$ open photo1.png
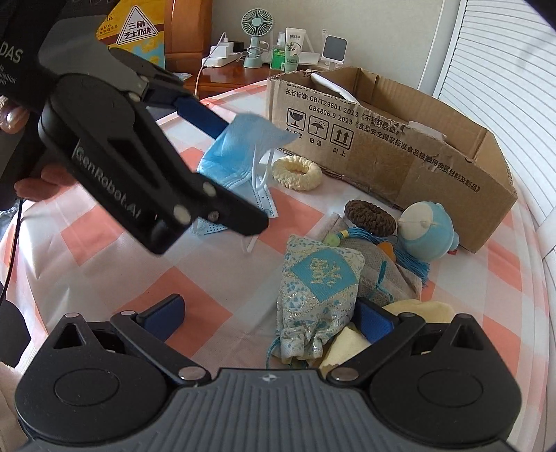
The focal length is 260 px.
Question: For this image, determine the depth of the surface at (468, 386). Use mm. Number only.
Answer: 45

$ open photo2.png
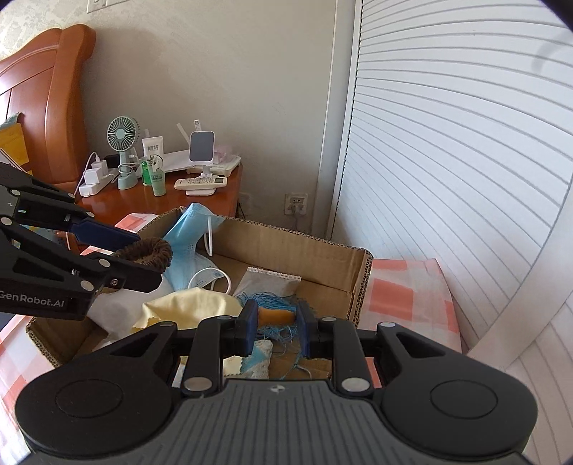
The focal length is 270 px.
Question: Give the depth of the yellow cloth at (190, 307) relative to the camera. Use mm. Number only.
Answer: 230

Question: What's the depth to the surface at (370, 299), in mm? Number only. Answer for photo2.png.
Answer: 300

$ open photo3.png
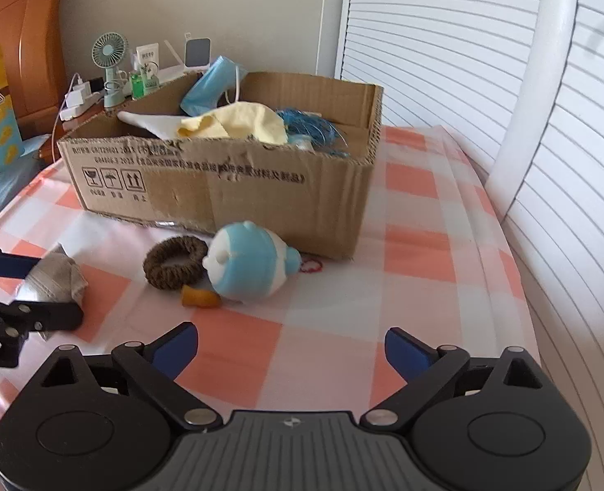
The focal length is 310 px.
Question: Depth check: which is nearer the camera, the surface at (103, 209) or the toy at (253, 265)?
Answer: toy at (253, 265)

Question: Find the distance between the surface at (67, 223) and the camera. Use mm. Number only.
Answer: 225

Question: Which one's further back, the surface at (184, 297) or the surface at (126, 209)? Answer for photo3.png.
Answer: surface at (126, 209)

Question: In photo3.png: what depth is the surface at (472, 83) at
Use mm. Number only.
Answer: 356

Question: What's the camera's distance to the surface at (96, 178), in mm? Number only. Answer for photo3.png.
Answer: 201

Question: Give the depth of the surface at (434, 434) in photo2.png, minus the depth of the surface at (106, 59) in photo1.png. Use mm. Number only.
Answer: -49

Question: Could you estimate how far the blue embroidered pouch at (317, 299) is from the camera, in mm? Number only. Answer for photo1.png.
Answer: 128

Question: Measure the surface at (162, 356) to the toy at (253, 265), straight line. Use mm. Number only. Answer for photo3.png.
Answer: 68

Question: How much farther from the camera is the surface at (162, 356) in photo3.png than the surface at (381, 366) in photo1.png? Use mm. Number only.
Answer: 40

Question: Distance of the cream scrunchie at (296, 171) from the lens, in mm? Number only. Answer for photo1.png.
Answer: 240

